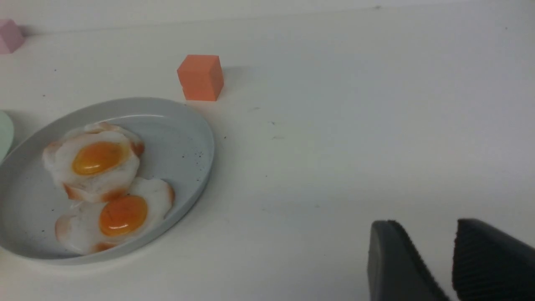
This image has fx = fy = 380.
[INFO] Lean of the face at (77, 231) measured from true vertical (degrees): 83 deg
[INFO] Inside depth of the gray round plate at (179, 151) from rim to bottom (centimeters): 1.7 centimetres
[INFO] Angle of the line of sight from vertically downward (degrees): 47 deg
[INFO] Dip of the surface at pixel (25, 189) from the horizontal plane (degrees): 10 deg
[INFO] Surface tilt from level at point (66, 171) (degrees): 11 deg
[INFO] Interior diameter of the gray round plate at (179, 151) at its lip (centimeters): 18.0 centimetres
